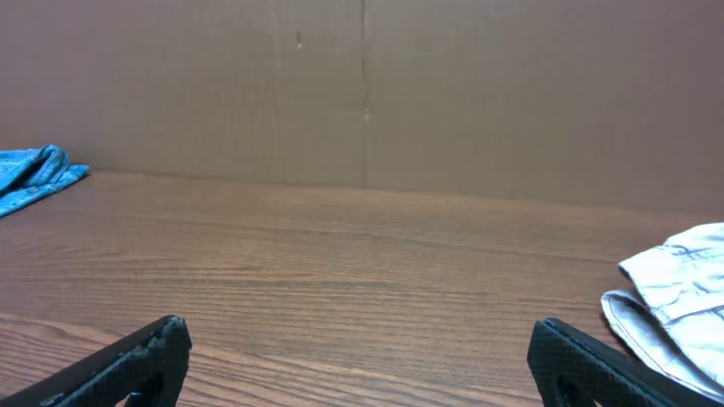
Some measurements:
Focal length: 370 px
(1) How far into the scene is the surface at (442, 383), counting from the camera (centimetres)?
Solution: ~29.1 cm
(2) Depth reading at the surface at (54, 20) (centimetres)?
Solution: ~62.4 cm
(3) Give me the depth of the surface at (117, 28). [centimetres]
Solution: ~60.8 cm
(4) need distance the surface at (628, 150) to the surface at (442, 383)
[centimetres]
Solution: ~46.6 cm
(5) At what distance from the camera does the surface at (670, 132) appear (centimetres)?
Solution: ~51.5 cm
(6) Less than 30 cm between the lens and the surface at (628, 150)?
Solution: No
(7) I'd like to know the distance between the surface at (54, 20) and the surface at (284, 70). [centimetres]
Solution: ~41.7 cm
